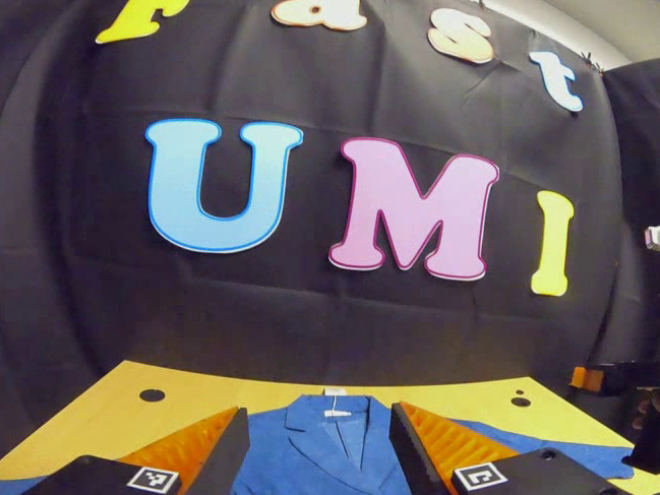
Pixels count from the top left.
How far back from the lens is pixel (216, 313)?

Looks like 67.7 centimeters.

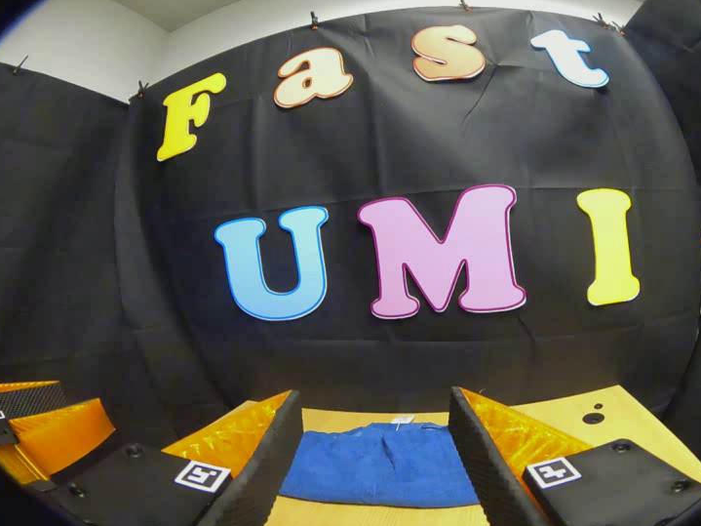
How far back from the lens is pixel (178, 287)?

Looks like 87.4 centimeters.

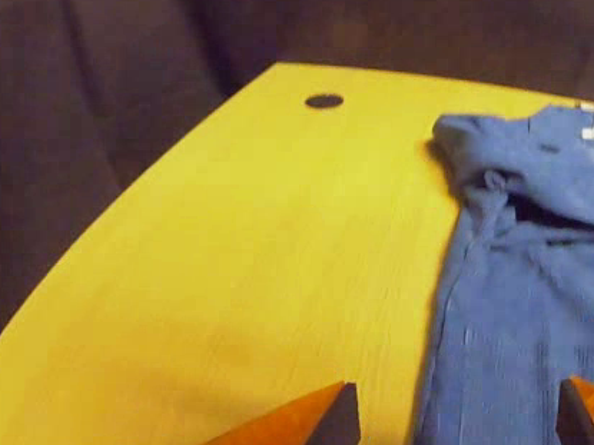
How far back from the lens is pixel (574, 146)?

Looks like 46.6 centimeters.

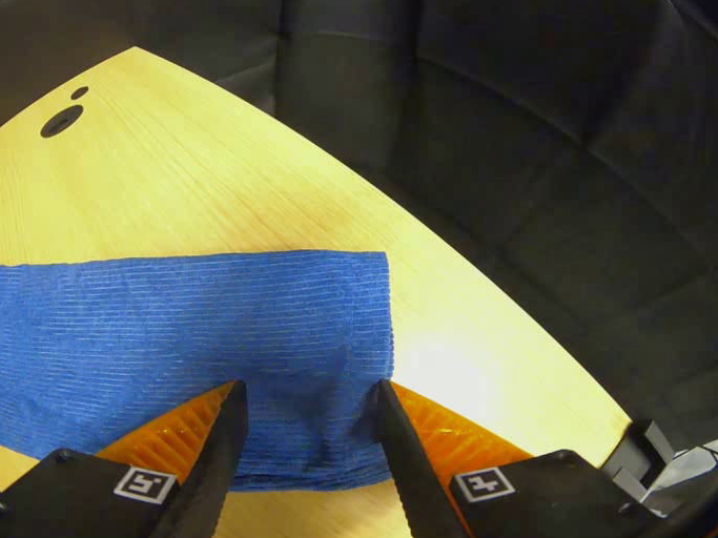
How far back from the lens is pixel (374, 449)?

Looks like 12.9 centimeters.

